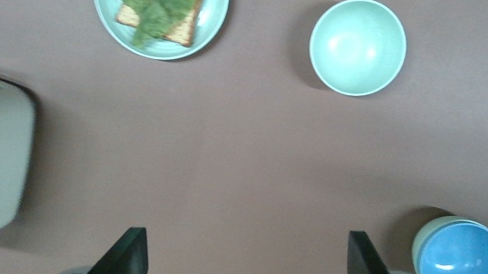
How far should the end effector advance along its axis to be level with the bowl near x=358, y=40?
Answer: Approximately 376 millimetres.
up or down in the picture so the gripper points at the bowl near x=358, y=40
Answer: Up.
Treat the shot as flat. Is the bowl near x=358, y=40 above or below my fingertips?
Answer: Above.
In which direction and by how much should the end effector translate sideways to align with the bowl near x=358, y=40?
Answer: Right 146 millimetres.
